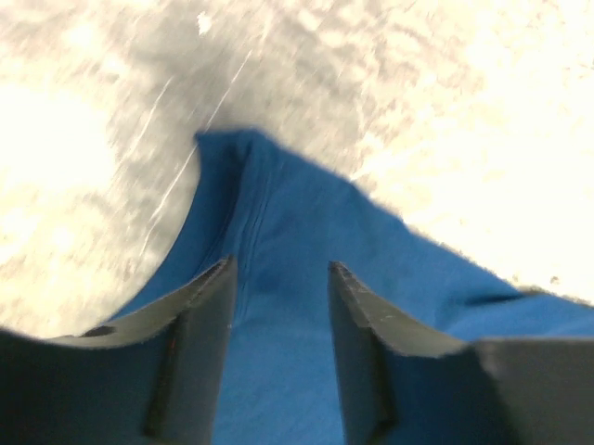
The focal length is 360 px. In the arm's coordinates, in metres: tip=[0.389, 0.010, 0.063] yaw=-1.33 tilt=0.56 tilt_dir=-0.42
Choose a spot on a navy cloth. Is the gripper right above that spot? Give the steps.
Navy cloth: at (266, 208)
Going straight down, the gripper lands at: (253, 221)
Error right in the picture ~ 0.007 m
Error up in the picture ~ 0.008 m
Picture right, in the arm's axes = (cos(yaw), sin(yaw)) = (cos(-1.33), sin(-1.33)) = (0.238, -0.971)
Picture up, in the arm's axes = (-sin(yaw), cos(yaw)) = (0.971, 0.238)
Move = error right * picture right + error up * picture up = 0.007 * (0.238, -0.971) + 0.008 * (0.971, 0.238) = (0.009, -0.005) m
Target = tip + move = (0.389, 0.010) + (0.009, -0.005) = (0.398, 0.005) m
Distance to move = sqrt(0.009**2 + (-0.005)**2) = 0.010 m
Lined up (within 0.02 m)? 0.010 < 0.02, so yes
